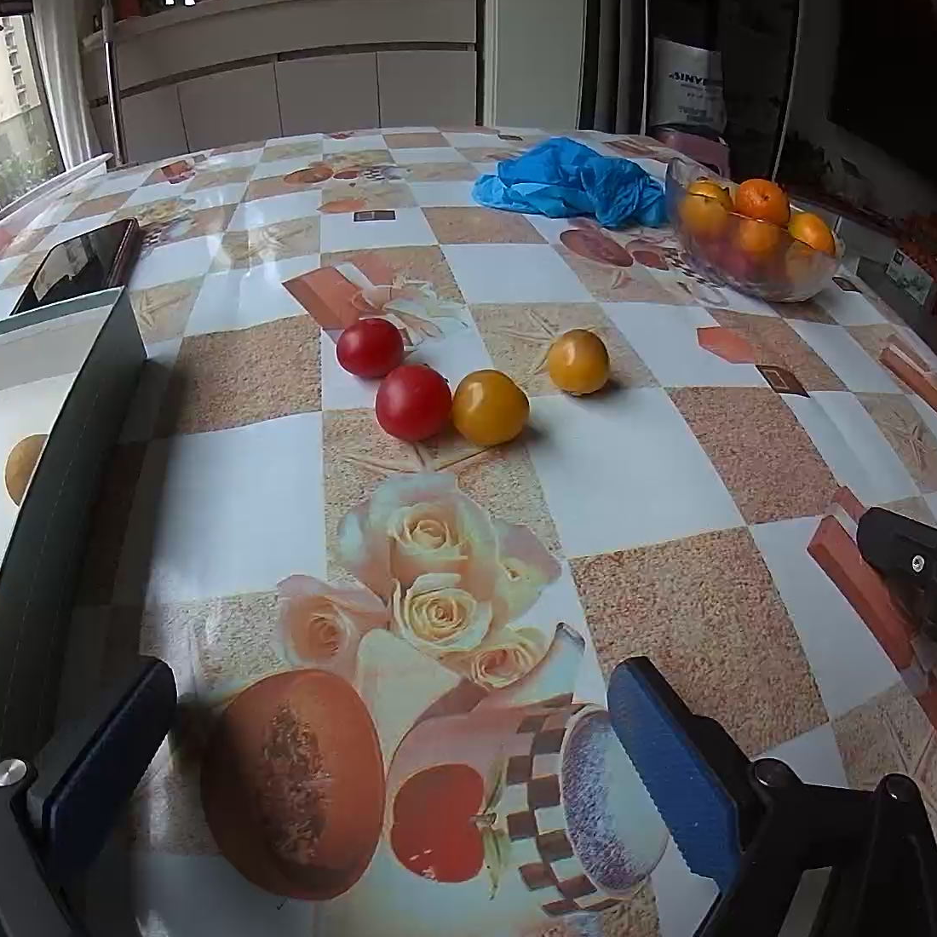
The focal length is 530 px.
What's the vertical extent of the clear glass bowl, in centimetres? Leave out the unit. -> 4.2
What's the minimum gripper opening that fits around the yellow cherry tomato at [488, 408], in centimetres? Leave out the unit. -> 2.3
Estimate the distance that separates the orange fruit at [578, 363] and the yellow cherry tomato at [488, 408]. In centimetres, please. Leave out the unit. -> 4.3
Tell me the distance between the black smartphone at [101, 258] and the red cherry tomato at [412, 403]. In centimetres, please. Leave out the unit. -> 26.0
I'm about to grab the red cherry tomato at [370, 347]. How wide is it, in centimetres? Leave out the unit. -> 2.3
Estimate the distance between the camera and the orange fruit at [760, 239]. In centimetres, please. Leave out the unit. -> 20.0
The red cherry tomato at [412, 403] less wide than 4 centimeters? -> Yes.
